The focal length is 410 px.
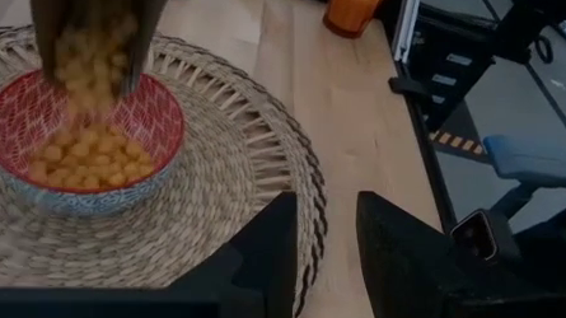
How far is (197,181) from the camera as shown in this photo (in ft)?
1.114

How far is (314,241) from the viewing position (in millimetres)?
334

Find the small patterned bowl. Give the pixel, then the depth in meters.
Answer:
(85, 141), 0.269 meters

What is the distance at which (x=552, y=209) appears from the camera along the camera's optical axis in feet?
5.955

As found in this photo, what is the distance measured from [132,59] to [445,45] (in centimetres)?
57.4

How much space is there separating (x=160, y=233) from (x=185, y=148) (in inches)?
3.34

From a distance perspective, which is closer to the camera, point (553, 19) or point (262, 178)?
point (262, 178)

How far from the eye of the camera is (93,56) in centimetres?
25.0

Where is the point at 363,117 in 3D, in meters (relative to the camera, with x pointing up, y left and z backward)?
(0.048, -0.092, -0.469)

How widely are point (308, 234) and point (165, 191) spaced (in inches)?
4.63

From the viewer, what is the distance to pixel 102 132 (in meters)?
0.279

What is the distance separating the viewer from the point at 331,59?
53.1cm

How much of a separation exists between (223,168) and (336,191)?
10.6 centimetres

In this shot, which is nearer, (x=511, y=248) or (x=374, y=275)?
(x=374, y=275)

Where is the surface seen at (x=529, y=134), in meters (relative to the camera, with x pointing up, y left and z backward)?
(0.140, -1.392, -2.265)

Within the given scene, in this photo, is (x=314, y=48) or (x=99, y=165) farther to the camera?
(x=314, y=48)

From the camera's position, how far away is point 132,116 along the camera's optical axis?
0.986ft

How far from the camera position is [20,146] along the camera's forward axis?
258 mm
